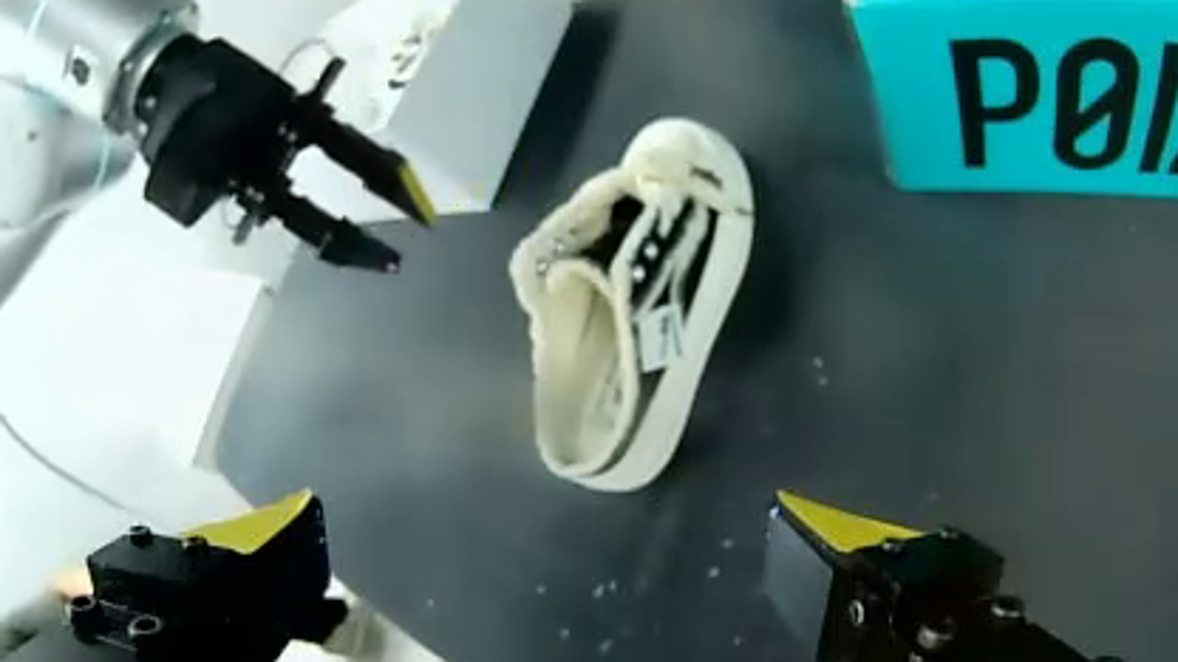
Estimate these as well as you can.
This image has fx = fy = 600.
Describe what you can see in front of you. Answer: A single cream-coloured shoe with a small tag lies on a dark grey surface, between the two jaws of your gripper. Another robot arm with a black gripper reaches in from the upper left, near a pale box-like object. Part of a turquoise object with large black lettering shows at the upper right.
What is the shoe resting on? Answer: The shoe is resting on a dark grey surface.
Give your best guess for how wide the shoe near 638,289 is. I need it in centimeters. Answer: 13.9
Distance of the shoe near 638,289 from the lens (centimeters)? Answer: 33.0
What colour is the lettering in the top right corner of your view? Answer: The lettering is black.
